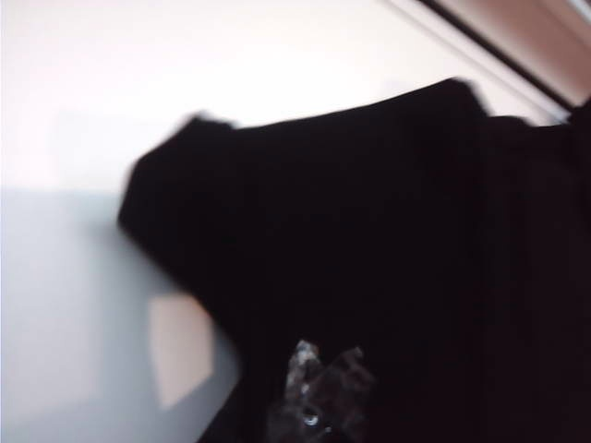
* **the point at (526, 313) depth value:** 0.193 metres.
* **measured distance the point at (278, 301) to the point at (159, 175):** 0.051 metres.
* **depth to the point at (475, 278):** 0.185 metres.
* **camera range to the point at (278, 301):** 0.131 metres.
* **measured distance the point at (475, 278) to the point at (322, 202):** 0.080 metres.
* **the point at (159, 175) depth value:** 0.118 metres.
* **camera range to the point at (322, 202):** 0.156 metres.
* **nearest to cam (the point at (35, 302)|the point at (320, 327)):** The point at (35, 302).
